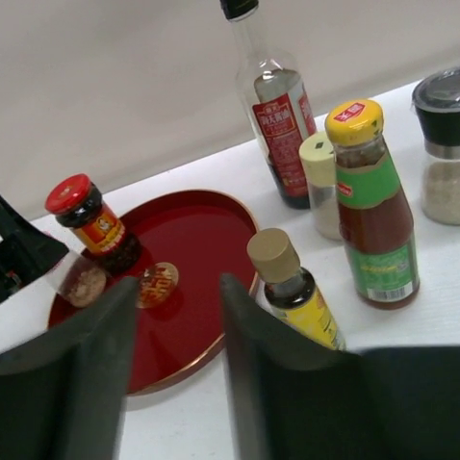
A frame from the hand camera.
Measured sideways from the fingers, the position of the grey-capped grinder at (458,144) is 221 millimetres to the right.
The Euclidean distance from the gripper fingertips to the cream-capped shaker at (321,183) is 259 millimetres.
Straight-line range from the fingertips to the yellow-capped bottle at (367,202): 167 millimetres.
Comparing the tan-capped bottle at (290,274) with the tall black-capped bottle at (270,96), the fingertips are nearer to the tan-capped bottle.
